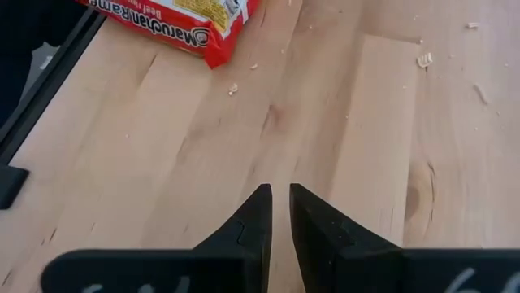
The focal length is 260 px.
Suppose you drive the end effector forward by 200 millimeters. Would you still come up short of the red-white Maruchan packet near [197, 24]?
No
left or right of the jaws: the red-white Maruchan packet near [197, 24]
Left
